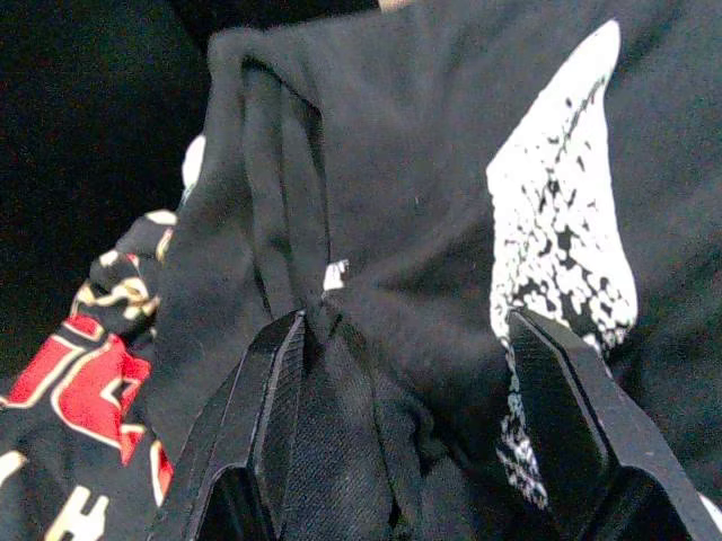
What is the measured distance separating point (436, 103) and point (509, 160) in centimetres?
2.7

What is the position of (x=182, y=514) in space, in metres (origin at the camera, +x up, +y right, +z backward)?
(-0.034, -0.025, -0.062)

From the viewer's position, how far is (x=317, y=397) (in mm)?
109

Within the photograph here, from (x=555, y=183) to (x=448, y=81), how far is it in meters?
0.042

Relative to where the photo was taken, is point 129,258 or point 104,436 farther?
point 129,258

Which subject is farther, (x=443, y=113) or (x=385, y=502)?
(x=443, y=113)

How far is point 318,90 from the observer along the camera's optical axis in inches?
4.92

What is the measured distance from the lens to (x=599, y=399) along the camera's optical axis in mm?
76

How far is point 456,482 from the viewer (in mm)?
112

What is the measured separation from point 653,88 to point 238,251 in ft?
0.383

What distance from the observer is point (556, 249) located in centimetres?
11.4

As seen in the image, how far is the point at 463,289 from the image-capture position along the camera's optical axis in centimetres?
11.7

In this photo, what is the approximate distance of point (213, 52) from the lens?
0.431ft

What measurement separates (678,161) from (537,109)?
37 mm

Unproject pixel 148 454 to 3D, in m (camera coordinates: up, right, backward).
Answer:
(-0.045, -0.052, -0.108)

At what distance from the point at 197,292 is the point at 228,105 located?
53 millimetres

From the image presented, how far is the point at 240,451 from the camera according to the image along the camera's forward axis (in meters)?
0.068

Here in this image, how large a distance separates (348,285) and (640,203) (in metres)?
0.076

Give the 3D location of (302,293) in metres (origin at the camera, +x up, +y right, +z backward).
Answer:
(-0.007, -0.016, -0.119)

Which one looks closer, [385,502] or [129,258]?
[385,502]

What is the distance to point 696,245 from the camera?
10.8 cm
